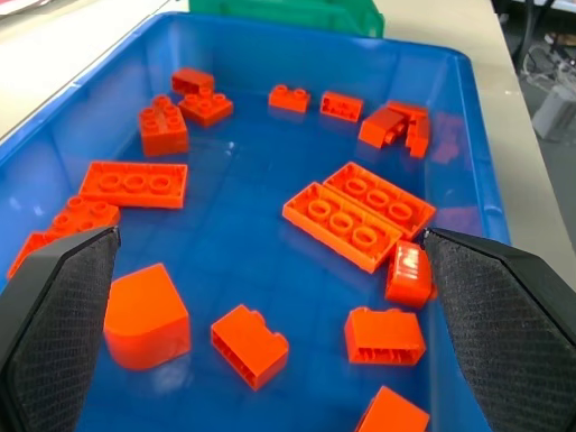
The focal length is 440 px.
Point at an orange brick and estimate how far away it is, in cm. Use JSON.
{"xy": [332, 218], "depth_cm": 23.4}
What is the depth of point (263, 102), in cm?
34.1
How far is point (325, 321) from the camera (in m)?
0.206
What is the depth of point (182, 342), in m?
0.186
